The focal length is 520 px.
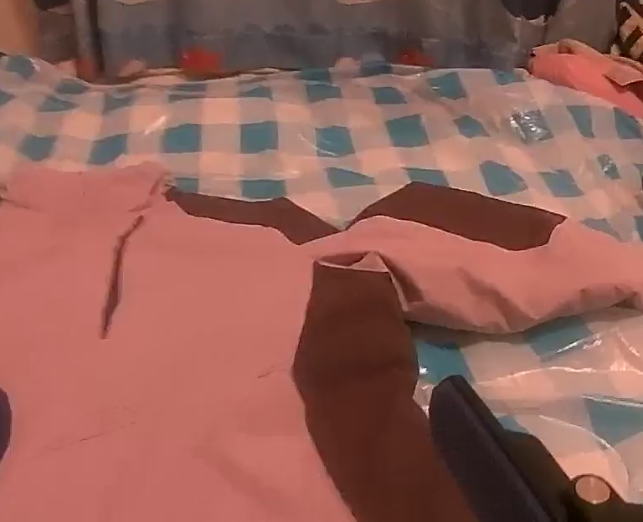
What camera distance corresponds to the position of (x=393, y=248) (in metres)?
0.46

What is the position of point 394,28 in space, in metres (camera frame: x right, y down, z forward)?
(0.178, -0.504, 1.051)

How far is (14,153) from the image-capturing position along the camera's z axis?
63.8 centimetres

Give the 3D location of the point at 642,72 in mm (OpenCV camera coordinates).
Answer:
(755, -405, 956)

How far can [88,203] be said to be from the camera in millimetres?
555

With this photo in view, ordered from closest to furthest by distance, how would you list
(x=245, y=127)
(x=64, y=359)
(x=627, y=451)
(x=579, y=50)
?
(x=627, y=451) → (x=64, y=359) → (x=245, y=127) → (x=579, y=50)

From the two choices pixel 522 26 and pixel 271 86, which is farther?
pixel 522 26

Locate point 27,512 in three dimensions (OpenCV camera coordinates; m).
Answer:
(-0.176, 0.163, 0.258)

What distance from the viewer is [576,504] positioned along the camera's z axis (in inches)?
3.06

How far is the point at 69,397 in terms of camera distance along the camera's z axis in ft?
1.12

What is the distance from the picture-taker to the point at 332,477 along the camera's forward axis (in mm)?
310

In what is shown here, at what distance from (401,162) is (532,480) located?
0.66m

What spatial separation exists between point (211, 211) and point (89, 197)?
14.8 centimetres

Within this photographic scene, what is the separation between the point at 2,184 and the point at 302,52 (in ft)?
2.22

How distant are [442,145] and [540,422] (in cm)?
49.2

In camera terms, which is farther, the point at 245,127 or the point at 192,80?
the point at 192,80

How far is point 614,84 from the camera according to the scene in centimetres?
91.8

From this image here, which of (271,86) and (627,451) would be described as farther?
(271,86)

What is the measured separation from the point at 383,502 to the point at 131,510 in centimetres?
15.5

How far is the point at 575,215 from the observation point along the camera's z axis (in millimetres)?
650

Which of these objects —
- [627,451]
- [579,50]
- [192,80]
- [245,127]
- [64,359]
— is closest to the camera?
[627,451]

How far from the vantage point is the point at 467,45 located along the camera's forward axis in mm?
1072

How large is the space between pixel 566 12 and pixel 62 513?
55.88 inches
